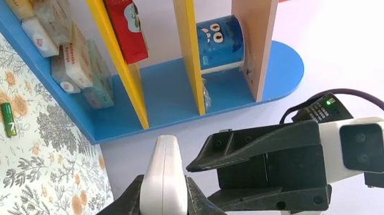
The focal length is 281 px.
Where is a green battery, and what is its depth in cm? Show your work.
Position in the image: (10, 117)
Opposite edges: (4, 102), (12, 136)
Size in pixels = √((12 - 4)² + (136 - 102)²) = 35 px
Actual size ≈ 4.4 cm
Depth = focal length × actual size / size in pixels = 281 × 4.4 / 35 = 35.3 cm
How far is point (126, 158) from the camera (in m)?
0.78
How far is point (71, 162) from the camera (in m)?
0.53
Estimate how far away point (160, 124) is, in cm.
66.1
